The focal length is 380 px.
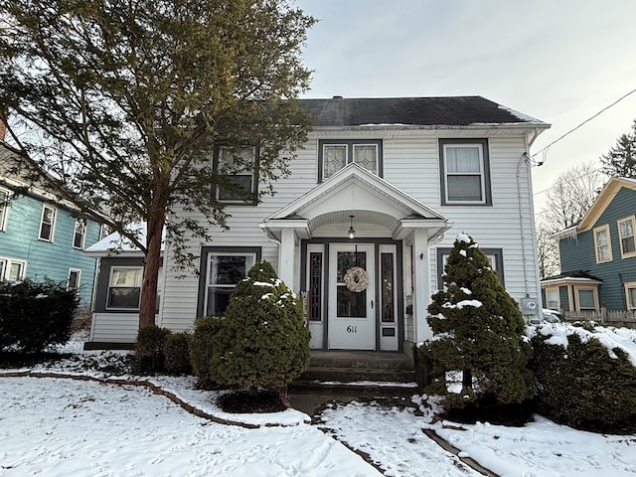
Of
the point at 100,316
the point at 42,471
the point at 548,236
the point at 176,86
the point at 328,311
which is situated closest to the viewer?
the point at 42,471

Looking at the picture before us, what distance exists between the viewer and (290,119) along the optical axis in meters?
7.77

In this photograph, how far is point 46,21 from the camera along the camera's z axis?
5773mm

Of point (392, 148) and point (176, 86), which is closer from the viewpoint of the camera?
point (176, 86)

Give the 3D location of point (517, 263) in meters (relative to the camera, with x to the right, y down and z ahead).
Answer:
(4.35, 0.55, 8.30)

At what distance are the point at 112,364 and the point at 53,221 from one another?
32.9 feet

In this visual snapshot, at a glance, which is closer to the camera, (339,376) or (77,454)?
(77,454)

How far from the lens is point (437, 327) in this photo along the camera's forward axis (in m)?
5.05

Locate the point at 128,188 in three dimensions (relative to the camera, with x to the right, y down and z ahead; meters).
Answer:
(-3.72, -0.99, 7.47)

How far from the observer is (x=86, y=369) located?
736 centimetres

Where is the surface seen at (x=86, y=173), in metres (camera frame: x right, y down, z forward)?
(-4.36, -1.23, 7.17)

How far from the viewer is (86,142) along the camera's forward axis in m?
6.87

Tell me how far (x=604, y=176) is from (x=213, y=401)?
108 ft

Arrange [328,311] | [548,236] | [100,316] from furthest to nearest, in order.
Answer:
[548,236]
[100,316]
[328,311]

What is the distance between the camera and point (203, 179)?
786cm

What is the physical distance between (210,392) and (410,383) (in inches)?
127

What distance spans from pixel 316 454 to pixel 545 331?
10.8 feet

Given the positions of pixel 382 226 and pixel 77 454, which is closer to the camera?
pixel 77 454

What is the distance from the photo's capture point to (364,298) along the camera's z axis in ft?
26.4

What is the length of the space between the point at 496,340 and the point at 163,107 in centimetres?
595

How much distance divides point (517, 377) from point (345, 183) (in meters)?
4.05

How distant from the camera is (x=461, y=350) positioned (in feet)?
15.4

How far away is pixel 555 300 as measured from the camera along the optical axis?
19.7 m
